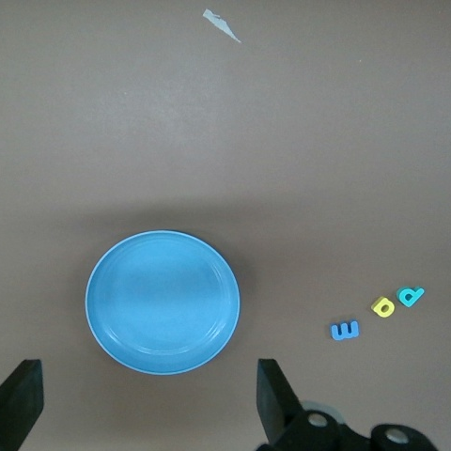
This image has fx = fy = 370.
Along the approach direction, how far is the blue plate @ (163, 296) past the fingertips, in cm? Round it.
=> 31 cm
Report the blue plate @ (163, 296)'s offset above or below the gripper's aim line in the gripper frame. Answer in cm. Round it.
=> 5 cm down
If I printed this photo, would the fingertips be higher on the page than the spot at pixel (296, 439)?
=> Yes
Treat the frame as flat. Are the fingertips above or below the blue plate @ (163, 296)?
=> Below
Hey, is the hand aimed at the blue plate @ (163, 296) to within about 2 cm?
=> No
